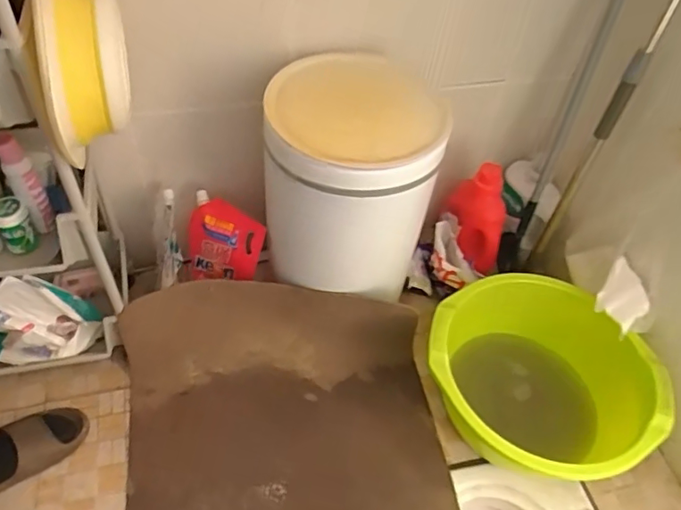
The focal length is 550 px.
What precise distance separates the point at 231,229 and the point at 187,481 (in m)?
0.442

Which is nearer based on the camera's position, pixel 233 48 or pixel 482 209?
pixel 233 48

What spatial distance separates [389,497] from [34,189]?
751 millimetres

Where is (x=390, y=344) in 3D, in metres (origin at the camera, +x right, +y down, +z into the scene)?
(0.091, 0.164, 1.010)

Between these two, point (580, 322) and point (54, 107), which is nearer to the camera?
point (54, 107)

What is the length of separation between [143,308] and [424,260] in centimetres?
55.8

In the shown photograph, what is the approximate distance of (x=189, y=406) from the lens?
0.998 metres

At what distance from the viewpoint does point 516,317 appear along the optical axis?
103.7 cm

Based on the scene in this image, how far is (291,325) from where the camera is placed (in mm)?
1015

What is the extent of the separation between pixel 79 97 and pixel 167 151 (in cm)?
35.0

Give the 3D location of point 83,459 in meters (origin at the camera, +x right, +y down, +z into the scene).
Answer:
(-0.443, 0.353, 0.929)

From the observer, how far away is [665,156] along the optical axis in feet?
2.673

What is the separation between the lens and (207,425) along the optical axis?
3.236 ft

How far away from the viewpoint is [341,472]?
966 millimetres

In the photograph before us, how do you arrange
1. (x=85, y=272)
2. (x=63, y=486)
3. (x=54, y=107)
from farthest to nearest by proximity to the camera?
(x=85, y=272)
(x=63, y=486)
(x=54, y=107)

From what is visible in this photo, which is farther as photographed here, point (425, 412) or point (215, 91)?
point (425, 412)

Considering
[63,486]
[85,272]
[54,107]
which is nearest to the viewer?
[54,107]

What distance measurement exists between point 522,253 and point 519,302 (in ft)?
0.443

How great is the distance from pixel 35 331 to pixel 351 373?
1.868 feet

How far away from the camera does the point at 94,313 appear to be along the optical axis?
989 mm

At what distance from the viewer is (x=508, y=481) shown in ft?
3.183

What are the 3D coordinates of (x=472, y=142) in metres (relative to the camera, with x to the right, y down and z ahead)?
(0.251, -0.216, 1.061)

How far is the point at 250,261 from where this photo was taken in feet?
3.383
